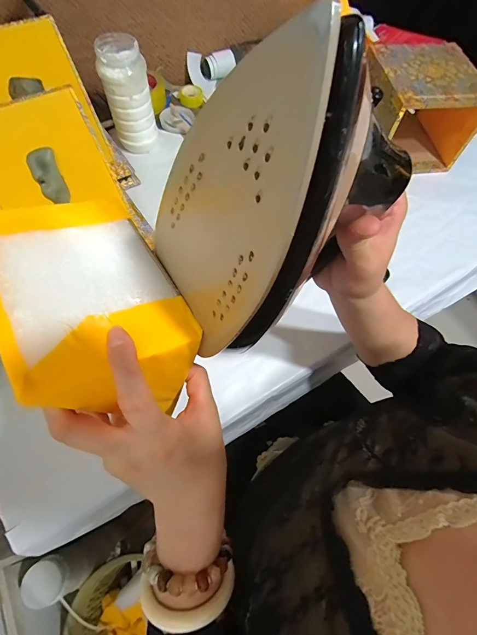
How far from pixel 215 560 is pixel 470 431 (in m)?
0.216

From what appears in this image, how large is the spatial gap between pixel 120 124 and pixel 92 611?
106.6 centimetres

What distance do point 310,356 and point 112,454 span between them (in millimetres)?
335

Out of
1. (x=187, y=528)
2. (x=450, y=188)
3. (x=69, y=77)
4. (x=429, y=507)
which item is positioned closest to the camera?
(x=429, y=507)

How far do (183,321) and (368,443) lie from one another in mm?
205

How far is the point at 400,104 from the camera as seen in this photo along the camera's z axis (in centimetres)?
53.6

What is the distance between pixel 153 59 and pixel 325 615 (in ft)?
3.057

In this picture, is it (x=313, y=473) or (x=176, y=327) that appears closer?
(x=176, y=327)

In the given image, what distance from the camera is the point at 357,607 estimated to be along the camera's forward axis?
197 millimetres

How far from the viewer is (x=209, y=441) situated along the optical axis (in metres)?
0.242

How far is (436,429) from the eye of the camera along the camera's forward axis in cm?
25.0

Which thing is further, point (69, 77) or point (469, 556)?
point (69, 77)

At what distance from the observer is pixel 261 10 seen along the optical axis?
28.59 inches

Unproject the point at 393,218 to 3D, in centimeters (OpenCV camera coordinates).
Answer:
(11.5, -7.3, 24.1)

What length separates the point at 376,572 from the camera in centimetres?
20.2

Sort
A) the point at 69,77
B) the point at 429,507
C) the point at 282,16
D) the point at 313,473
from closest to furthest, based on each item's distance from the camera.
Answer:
1. the point at 429,507
2. the point at 313,473
3. the point at 69,77
4. the point at 282,16

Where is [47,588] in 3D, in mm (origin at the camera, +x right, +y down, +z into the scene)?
(-356, 507, 607)

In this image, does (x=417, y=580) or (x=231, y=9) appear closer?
(x=417, y=580)

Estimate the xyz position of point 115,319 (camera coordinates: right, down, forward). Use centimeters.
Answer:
(-7.9, 0.1, 20.9)

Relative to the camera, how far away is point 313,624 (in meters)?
0.210

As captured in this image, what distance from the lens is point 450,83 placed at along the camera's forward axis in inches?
21.97

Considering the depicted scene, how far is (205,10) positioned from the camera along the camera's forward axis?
684 mm

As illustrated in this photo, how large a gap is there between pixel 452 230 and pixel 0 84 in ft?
2.540
